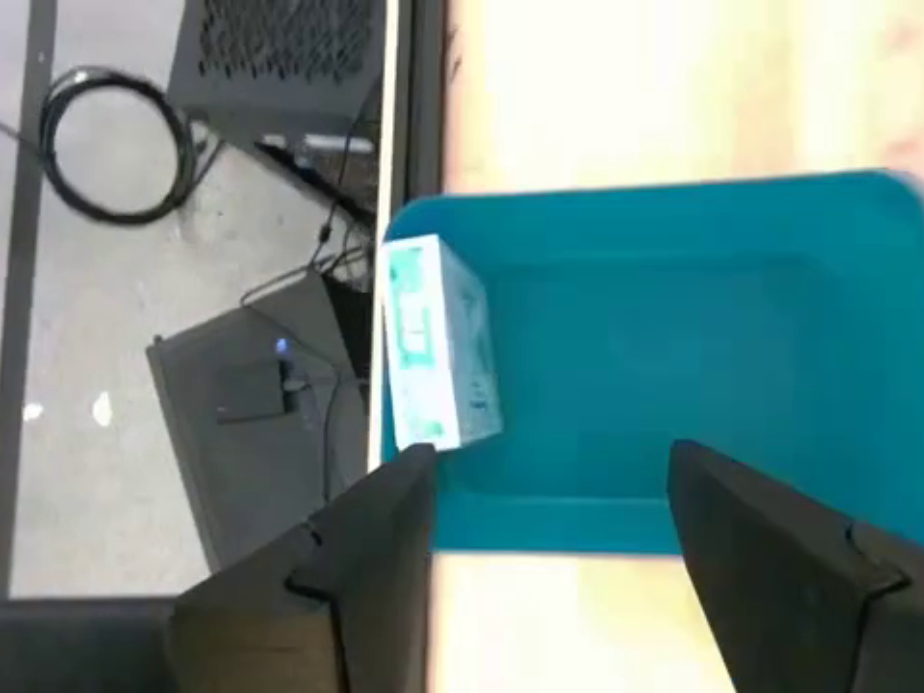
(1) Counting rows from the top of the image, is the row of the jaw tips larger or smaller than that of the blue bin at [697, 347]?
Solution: larger
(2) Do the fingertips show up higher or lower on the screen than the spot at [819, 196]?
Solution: lower
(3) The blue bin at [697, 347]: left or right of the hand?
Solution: right
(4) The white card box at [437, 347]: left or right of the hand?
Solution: left
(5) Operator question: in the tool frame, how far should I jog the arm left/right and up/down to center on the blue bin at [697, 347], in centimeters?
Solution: 7.9 centimeters right; 3.5 centimeters down
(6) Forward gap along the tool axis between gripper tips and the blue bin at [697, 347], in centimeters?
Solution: 15.8 centimeters
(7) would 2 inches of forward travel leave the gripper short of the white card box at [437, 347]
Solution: yes
